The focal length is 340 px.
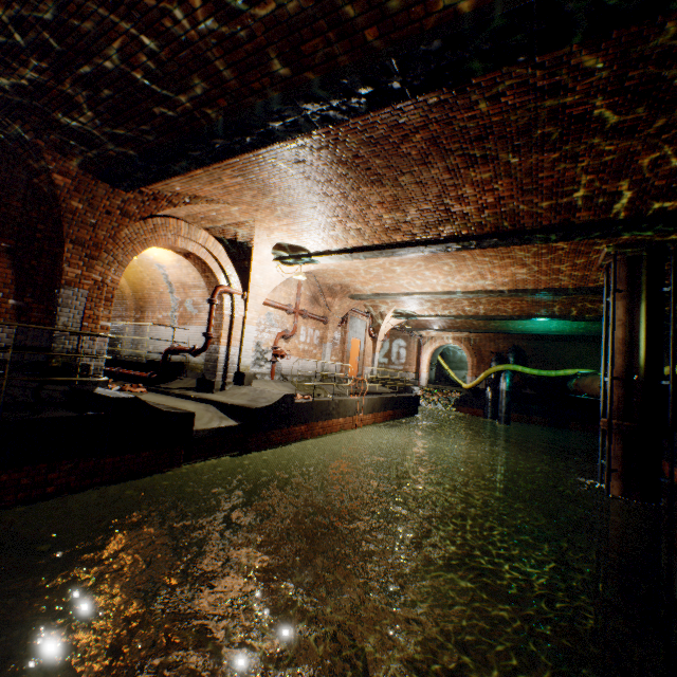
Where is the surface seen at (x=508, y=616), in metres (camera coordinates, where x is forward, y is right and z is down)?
(9.59, 4.81, 7.87)

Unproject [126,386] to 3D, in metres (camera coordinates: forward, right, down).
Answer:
(10.62, -6.66, 1.51)

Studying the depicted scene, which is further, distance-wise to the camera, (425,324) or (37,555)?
(425,324)

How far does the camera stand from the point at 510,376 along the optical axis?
20.5 metres

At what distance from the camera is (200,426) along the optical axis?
25.1ft

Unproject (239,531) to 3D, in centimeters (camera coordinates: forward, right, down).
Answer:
(850, -248, 485)

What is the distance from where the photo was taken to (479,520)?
51.2 ft

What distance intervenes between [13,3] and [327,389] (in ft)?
41.2

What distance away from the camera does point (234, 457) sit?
26.3 feet

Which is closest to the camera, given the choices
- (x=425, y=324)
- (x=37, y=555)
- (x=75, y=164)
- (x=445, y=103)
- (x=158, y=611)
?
(x=445, y=103)

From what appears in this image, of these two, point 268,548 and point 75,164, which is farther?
point 268,548

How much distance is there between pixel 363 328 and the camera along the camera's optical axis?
61.4 feet

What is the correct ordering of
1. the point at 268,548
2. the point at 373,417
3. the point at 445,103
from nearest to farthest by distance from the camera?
the point at 445,103, the point at 268,548, the point at 373,417

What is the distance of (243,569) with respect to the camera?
8.68m

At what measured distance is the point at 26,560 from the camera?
195 inches

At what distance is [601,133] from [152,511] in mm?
9755

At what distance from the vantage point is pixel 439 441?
24641 millimetres

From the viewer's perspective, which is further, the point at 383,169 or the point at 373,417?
the point at 373,417

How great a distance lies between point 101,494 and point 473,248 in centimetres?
901

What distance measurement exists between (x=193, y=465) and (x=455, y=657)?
24.9ft

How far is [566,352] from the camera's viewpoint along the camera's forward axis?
23141 mm

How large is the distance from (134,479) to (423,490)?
15558mm

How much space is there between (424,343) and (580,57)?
2536cm
